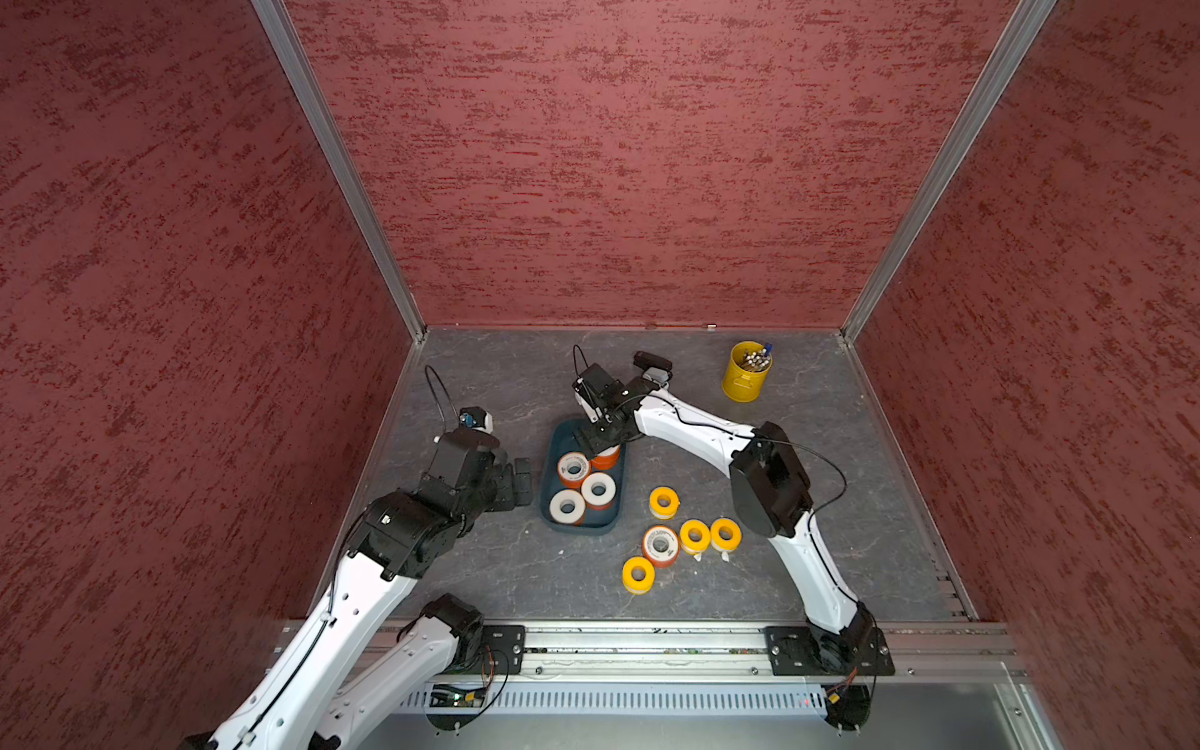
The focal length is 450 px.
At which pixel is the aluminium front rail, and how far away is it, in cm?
(552, 652), 76.8 cm
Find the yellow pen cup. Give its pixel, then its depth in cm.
(750, 361), 94.3 cm
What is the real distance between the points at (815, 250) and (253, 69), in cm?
111.6
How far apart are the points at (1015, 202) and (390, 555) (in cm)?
105.8
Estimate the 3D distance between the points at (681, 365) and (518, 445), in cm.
44.7
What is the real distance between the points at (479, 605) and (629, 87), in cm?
95.6
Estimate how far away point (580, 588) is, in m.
0.82
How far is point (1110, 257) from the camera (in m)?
0.62
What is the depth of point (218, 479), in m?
0.64
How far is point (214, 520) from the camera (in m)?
0.63
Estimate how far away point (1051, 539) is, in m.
0.70
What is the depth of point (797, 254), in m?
1.08
